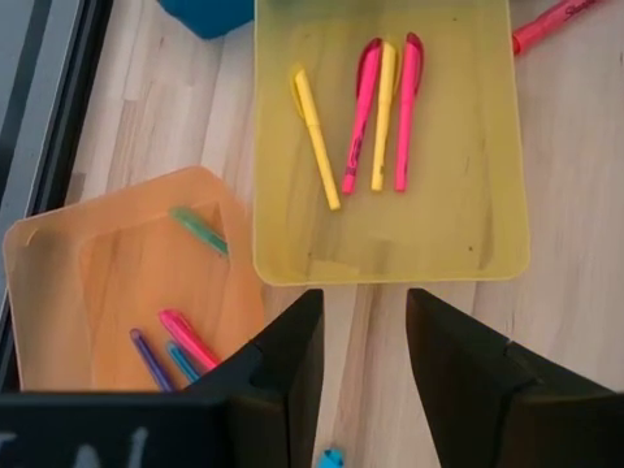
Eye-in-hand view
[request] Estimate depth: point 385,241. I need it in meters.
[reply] Looks like 0.349 m.
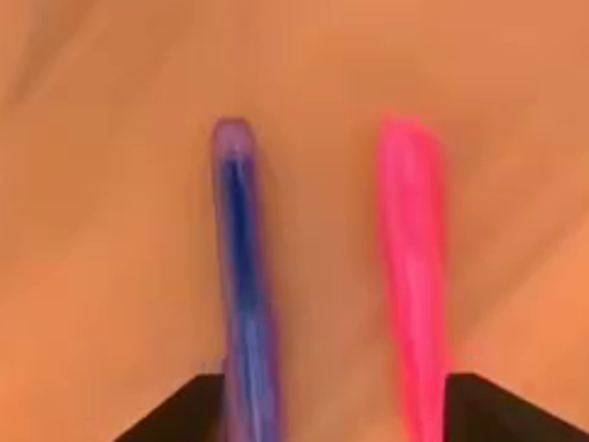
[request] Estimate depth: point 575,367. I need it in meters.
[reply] Looks like 0.188 m.
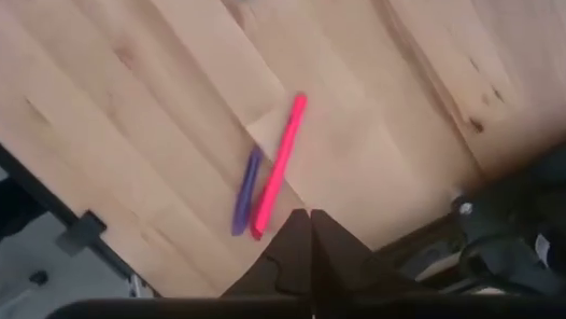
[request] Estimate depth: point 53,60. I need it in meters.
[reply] Looks like 0.281 m.
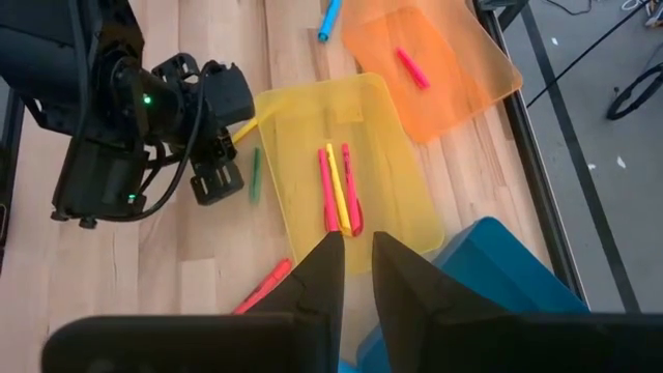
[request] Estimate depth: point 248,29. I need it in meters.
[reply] Looks like 0.541 m.
